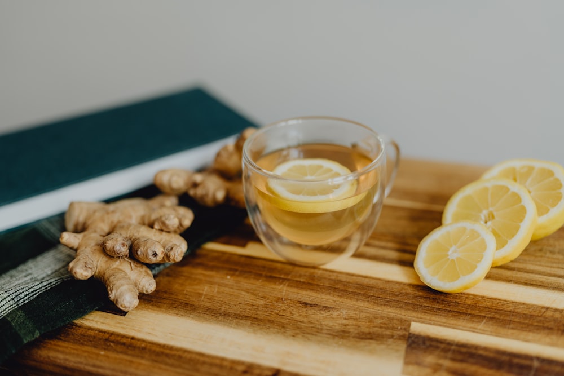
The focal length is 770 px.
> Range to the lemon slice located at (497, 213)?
Estimated at 494 mm.
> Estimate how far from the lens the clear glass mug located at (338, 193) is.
468 mm from the camera.
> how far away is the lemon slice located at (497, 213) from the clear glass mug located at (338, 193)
Roughly 107 mm.
